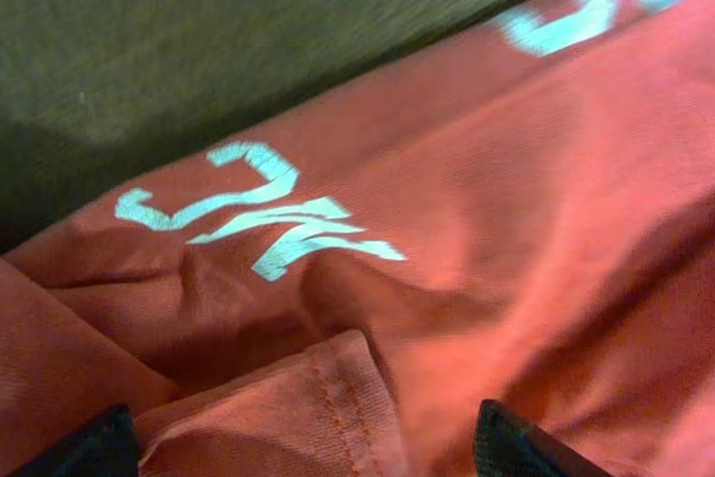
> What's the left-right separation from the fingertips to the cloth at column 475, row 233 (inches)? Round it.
right by 2
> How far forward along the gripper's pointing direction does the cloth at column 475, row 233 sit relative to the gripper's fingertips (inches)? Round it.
2
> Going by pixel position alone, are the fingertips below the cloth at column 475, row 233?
yes
